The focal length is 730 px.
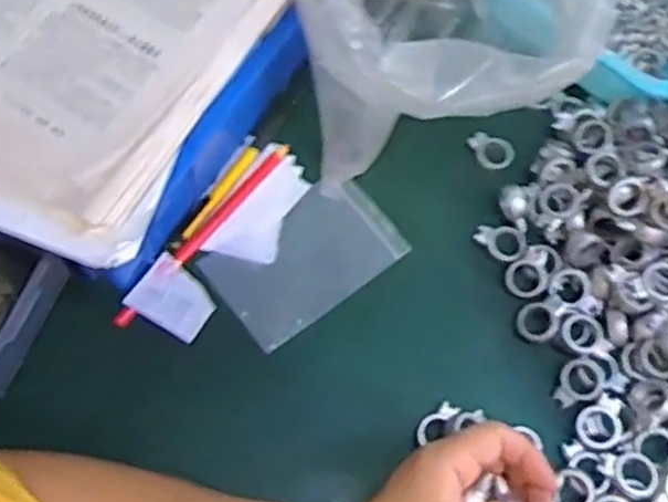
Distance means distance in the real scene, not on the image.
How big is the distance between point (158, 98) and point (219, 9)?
0.216 feet

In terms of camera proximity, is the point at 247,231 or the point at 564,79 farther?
the point at 247,231

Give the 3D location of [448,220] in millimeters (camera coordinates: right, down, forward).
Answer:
(82, -22, 520)

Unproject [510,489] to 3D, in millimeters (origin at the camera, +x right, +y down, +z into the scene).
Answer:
(96, 128, 399)

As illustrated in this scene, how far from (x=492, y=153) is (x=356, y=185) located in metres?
0.103

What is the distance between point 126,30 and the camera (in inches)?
17.18

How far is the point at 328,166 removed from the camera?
1.700 feet

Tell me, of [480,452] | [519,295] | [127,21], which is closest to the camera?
[480,452]

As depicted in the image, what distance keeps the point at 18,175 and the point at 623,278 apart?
1.228ft

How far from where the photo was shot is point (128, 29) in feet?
1.433

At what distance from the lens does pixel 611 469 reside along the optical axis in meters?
0.445

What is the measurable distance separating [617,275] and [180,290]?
285mm

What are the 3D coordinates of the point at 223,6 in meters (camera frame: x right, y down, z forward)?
(-0.065, -0.145, 0.433)

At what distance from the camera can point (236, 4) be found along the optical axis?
1.422 feet

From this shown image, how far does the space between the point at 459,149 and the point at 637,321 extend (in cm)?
17.1

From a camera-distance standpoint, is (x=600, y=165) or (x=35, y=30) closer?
(x=35, y=30)

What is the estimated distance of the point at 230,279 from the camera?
491mm

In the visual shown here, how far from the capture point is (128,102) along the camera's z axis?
1.382 feet

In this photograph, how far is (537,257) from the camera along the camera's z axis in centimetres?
49.1

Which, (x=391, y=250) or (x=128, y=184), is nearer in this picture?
(x=128, y=184)

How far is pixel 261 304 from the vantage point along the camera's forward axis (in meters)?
0.488

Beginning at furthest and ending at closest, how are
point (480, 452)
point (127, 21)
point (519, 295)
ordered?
point (519, 295)
point (127, 21)
point (480, 452)

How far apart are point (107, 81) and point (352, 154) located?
0.171m
